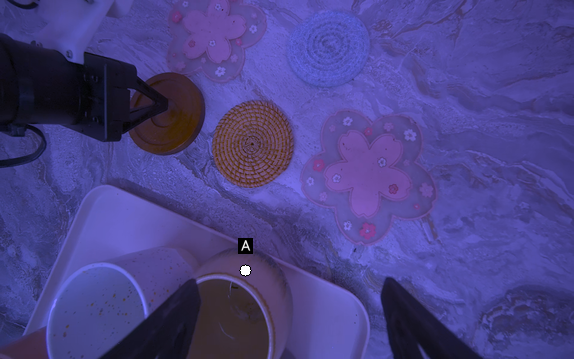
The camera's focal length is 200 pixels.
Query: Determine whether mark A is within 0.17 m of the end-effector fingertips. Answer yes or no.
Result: Yes.
